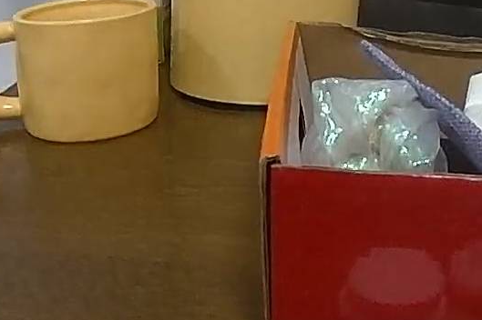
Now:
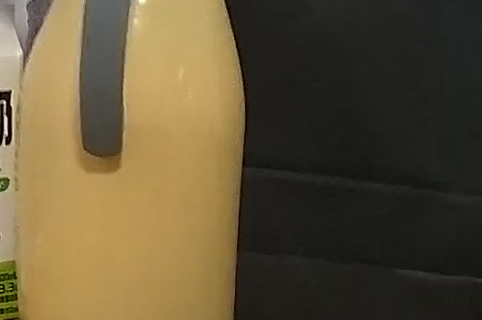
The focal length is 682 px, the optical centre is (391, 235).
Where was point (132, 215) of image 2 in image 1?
out of view
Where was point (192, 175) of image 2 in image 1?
out of view
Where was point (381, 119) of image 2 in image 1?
out of view
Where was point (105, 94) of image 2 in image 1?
out of view
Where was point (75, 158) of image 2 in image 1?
out of view
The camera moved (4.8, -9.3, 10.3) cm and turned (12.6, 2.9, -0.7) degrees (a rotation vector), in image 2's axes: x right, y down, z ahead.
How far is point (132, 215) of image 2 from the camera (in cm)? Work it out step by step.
In image 1: out of view, so can't triangulate
Depth by eye ≈ 33.3 cm
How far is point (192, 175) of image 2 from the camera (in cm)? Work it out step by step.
In image 1: out of view, so can't triangulate
Depth by eye ≈ 35.0 cm
